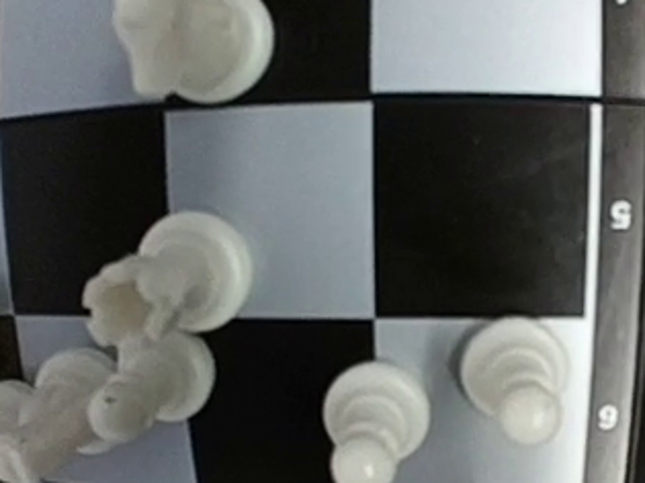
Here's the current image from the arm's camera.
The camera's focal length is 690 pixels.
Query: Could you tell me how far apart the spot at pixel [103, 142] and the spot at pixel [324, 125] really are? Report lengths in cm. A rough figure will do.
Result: 4 centimetres
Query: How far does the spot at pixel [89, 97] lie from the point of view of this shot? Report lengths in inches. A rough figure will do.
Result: 4 inches
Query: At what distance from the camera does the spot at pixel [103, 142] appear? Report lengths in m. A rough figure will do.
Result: 0.11 metres
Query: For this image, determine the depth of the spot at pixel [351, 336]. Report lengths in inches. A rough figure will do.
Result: 4 inches
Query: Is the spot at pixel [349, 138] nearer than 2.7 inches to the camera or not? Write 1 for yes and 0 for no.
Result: 0
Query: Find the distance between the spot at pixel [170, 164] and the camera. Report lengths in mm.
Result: 104 millimetres
